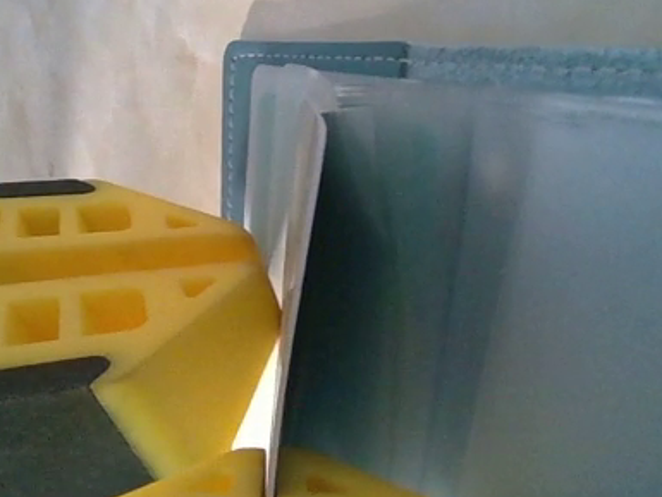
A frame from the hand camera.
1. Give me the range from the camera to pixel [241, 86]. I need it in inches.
About 5.6 in
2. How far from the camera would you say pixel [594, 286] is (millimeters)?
About 86 mm
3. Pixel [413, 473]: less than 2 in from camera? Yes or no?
No
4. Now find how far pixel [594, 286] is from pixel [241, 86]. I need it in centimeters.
About 8.5 cm
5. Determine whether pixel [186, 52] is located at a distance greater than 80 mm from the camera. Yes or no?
Yes
